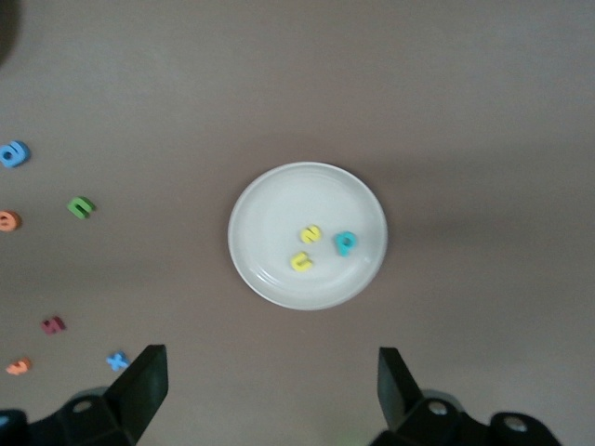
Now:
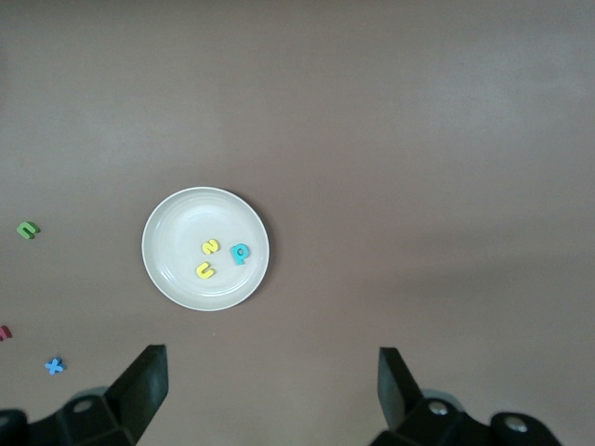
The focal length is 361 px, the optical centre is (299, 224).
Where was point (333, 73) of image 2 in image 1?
[492, 14]
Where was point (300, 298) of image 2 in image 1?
[409, 295]
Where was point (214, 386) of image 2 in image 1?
[299, 386]
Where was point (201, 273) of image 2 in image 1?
[296, 265]
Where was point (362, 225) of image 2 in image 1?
[494, 214]
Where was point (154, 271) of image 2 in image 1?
[241, 261]
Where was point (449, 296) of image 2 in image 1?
[579, 298]
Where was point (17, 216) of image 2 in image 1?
[66, 189]
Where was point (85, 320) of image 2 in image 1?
[153, 313]
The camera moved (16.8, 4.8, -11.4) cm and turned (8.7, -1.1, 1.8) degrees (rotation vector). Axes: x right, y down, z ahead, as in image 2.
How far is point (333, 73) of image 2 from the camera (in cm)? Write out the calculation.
Same point in image 1: (492, 14)
Lens distortion: small
Corrected for the turn = (492, 14) rotated by (-8.7, 1.1, -1.8) degrees = (481, 75)
Parallax in x = 481 - 333 = 148 px
Pixels from centre = 481 - 299 = 182 px
Depth = (focal length * move right - pixels from centre * move ahead) / parallax = (361 * 16.8 - 182 * (-11.4)) / 148 = (6064.8 - (-2074.8)) / 148 = 8139.6 / 148 = 55.0 cm
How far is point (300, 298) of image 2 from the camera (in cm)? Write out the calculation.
Same point in image 1: (409, 295)
Lens distortion: small
Corrected for the turn = (409, 295) rotated by (-8.7, 1.1, -1.8) degrees = (425, 351)
Parallax in x = 425 - 300 = 125 px
Pixels from centre = 425 - 299 = 126 px
Depth = (focal length * move right - pixels from centre * move ahead) / parallax = (361 * 16.8 - 126 * (-11.4)) / 125 = (6064.8 - (-1436.4)) / 125 = 7501.2 / 125 = 60.0 cm
